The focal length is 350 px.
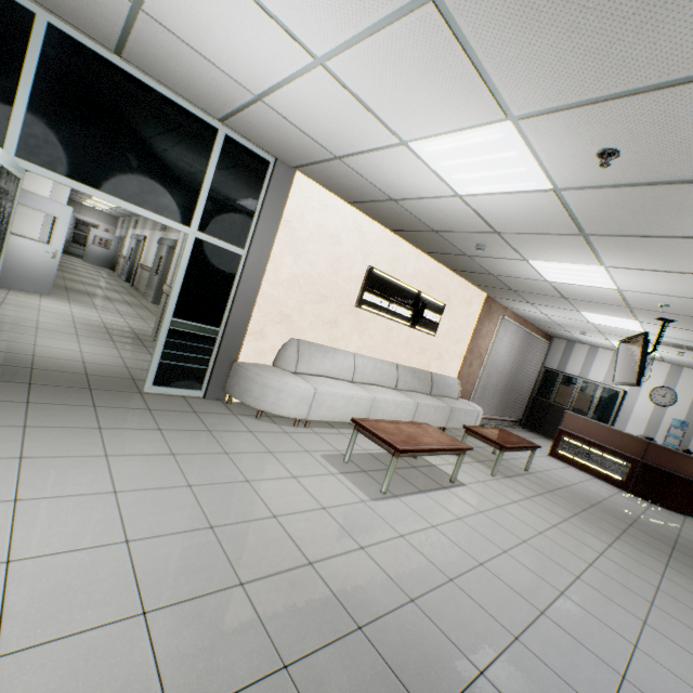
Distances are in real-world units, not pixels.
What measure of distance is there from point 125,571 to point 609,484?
9.21 metres

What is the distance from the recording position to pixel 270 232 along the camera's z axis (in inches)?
182

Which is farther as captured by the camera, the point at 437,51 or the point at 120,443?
the point at 120,443

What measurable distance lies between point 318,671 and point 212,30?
401cm

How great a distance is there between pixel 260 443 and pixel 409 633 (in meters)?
2.37

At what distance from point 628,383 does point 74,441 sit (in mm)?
7395

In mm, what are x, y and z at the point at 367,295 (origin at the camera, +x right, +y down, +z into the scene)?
(361, -879, 5922)

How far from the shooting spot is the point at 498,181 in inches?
128

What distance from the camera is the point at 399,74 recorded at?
2.34 m

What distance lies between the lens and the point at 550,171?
2.85 meters

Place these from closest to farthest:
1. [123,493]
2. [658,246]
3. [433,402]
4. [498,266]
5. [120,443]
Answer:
[123,493]
[120,443]
[658,246]
[498,266]
[433,402]

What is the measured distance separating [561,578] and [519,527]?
77 centimetres

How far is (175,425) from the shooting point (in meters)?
3.65

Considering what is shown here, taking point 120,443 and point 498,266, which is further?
point 498,266

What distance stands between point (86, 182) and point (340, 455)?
3975 millimetres

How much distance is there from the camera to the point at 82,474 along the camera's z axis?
243cm

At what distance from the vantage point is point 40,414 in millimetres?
3012

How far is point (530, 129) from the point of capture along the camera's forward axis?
2.45m

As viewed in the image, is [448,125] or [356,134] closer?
[448,125]

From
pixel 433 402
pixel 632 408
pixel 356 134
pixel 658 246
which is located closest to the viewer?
pixel 356 134

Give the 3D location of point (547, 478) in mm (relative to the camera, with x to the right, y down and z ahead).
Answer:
(3736, 2447, 6445)

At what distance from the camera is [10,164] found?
8.68ft

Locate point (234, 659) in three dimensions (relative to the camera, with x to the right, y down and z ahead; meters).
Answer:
(-0.51, 1.41, 1.56)
